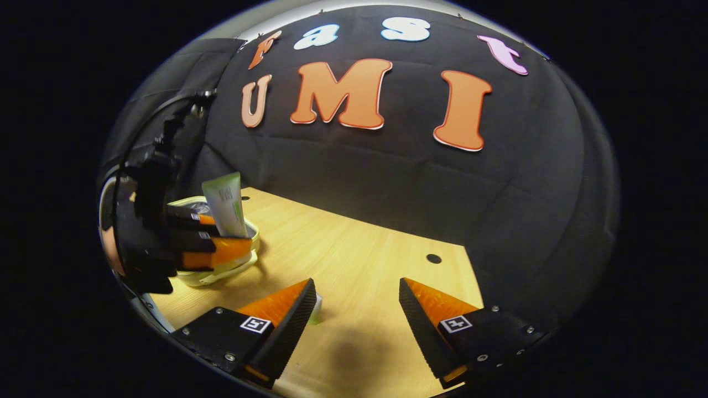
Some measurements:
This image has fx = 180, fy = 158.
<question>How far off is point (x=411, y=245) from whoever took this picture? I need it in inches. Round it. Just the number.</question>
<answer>22</answer>
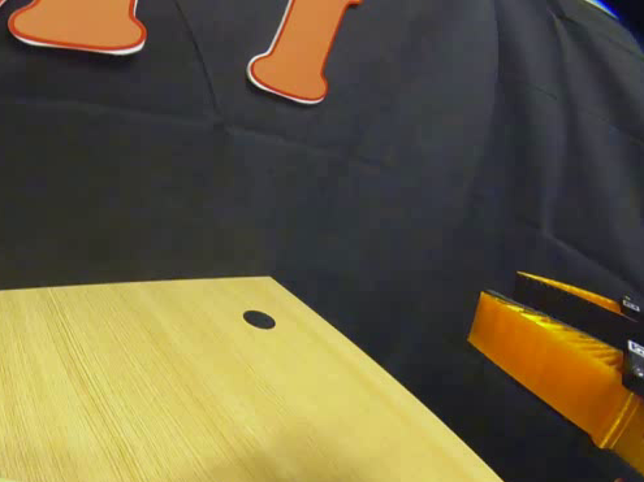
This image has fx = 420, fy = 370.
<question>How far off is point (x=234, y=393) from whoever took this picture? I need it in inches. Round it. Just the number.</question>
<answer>19</answer>
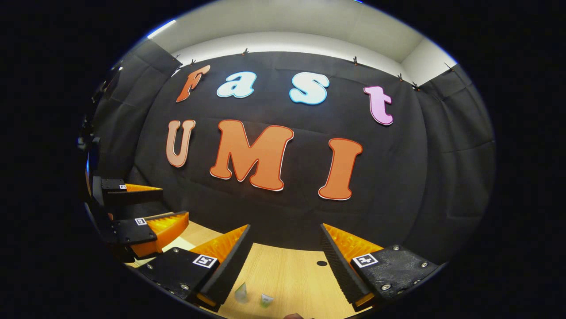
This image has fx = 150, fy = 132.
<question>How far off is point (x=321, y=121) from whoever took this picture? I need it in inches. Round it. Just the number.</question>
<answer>22</answer>
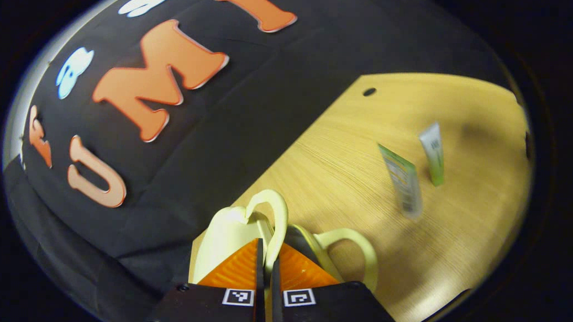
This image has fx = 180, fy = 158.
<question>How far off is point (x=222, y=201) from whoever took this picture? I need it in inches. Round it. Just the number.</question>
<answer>22</answer>
